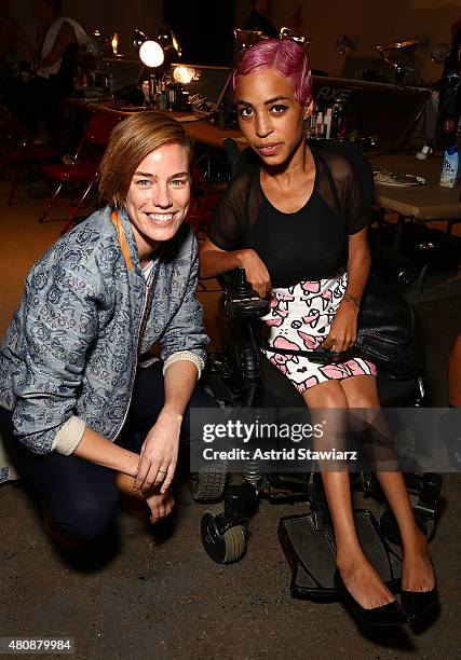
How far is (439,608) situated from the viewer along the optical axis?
1771mm

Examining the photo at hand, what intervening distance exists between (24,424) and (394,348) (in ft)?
3.86

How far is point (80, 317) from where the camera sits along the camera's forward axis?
1.46m

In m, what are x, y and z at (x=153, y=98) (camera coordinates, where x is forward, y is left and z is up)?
(5.96, 0.77, 2.34)

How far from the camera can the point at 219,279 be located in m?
2.09

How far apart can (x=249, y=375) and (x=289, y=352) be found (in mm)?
304

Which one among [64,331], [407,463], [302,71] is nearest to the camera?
[64,331]

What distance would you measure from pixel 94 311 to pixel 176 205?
0.35m

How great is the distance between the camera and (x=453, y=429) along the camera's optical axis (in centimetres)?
236

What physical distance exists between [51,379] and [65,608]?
0.73m

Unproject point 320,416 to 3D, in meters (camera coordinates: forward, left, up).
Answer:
(1.83, -0.28, -0.27)

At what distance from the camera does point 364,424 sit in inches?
74.5

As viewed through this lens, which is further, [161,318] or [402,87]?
[402,87]

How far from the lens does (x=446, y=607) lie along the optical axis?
1776 mm

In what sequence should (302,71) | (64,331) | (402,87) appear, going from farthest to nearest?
(402,87), (302,71), (64,331)

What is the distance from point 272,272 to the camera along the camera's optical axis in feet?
6.57

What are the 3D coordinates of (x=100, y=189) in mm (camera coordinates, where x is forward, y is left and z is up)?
(1577, 346, 376)

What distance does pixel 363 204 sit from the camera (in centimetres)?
201

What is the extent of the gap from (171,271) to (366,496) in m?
1.13

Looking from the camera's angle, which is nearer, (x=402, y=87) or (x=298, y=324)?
(x=298, y=324)

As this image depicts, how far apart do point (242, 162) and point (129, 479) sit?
119 cm

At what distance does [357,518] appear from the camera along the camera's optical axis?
6.75ft

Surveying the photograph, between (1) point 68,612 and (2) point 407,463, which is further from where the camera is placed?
(2) point 407,463
